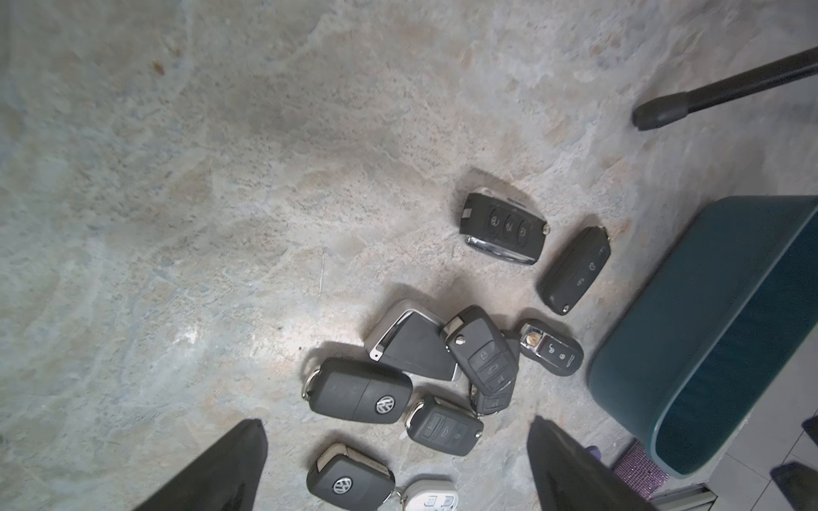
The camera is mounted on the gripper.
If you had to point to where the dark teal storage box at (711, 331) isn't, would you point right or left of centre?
left
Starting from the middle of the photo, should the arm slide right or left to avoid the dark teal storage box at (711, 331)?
left
